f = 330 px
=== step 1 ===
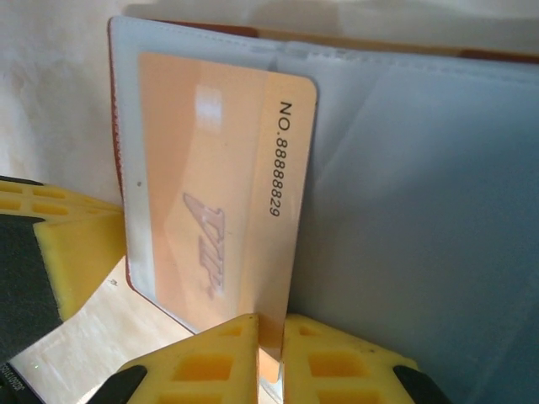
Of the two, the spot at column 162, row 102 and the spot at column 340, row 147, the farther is the spot at column 162, row 102.
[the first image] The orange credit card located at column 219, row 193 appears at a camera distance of eighty-five millimetres.
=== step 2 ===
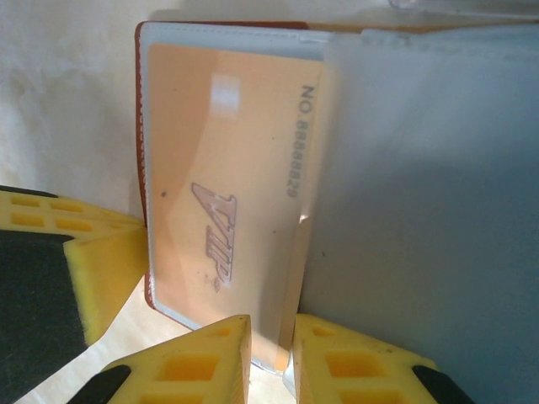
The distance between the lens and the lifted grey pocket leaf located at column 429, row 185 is sixty-seven millimetres.
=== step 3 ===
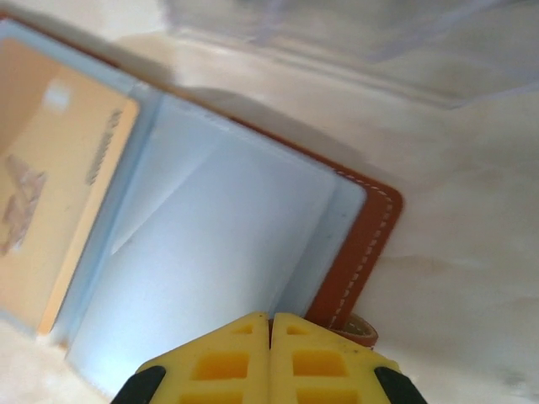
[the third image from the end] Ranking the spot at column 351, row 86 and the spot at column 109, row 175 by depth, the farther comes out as the spot at column 109, row 175.
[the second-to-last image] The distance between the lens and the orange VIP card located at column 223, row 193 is ninety-two millimetres.
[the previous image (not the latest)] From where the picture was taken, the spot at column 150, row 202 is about one hundred nine millimetres away.
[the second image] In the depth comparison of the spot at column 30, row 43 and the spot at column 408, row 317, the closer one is the spot at column 408, row 317.
